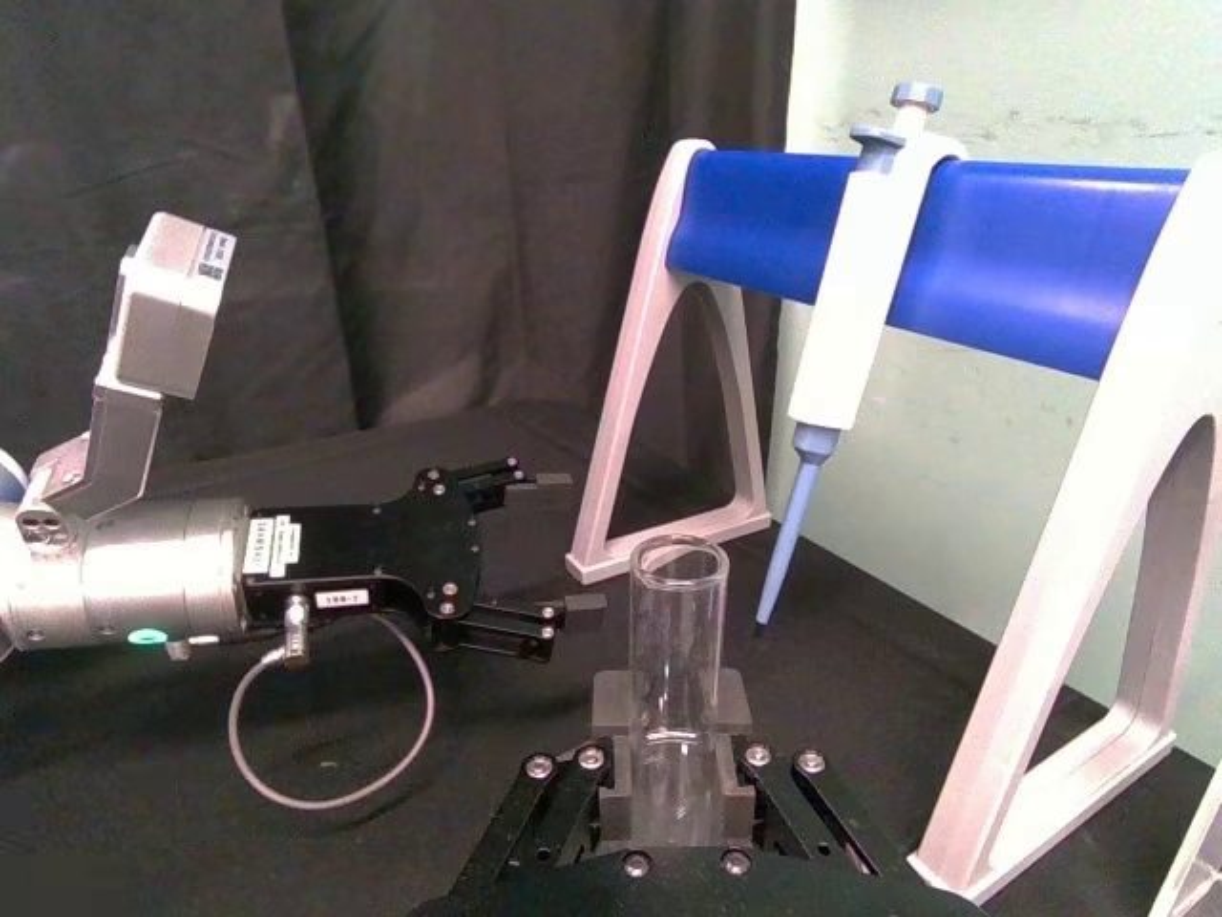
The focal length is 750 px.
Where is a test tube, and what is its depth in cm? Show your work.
Position in the image: (694, 648)
Endpoints: (632, 690), (716, 690)
Size in the image = 716 - 632 = 84 px
True size ≈ 1.6 cm
Distance from the camera = focal length × true size / size in the image = 750 × 1.6 / 84 = 14.3 cm
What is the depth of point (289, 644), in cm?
29.3
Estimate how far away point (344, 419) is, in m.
0.713
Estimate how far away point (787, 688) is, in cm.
42.6
